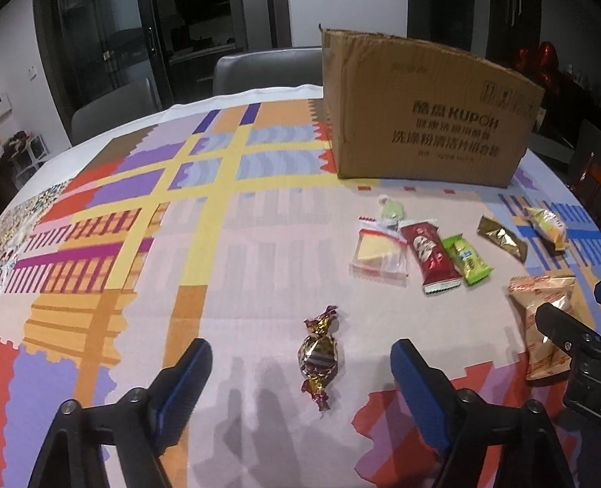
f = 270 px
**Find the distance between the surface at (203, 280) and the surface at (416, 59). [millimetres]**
roughly 253 millimetres

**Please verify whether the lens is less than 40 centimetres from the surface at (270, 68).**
No.

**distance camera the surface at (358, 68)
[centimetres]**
Somewhere near 18 centimetres.

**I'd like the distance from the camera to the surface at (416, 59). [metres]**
Maybe 0.17 metres.

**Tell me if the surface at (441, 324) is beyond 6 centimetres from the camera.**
Yes.

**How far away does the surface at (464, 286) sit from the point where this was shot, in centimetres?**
Approximately 17 centimetres.

